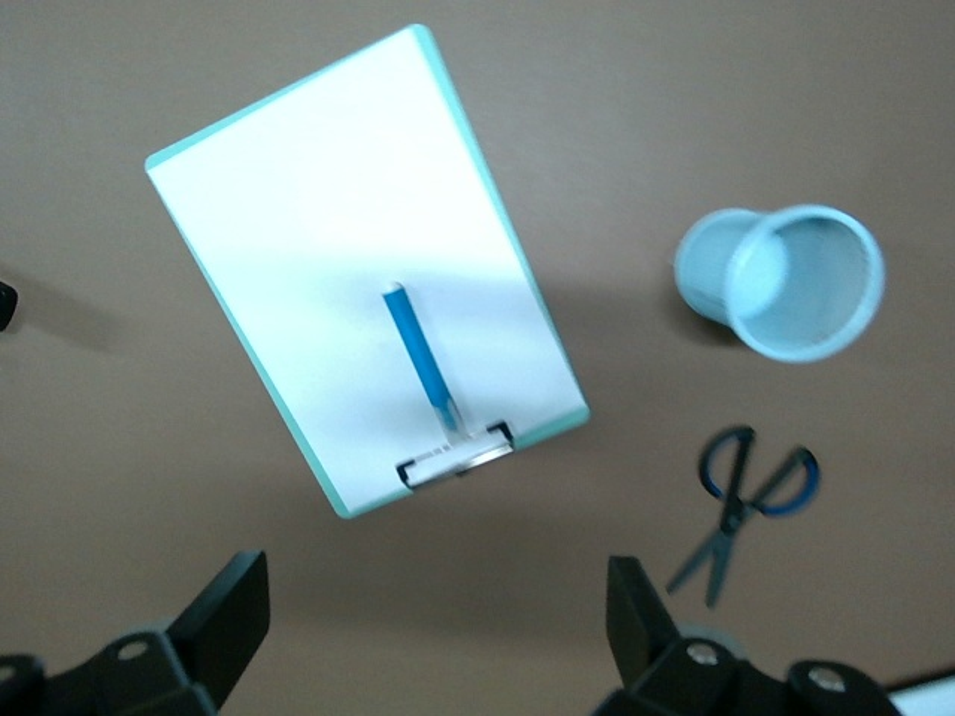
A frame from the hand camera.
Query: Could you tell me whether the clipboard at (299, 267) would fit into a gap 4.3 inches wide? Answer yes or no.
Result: No.
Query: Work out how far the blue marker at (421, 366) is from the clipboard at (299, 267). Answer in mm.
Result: Roughly 115 millimeters.
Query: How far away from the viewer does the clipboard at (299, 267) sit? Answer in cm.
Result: Roughly 42.4 centimeters.
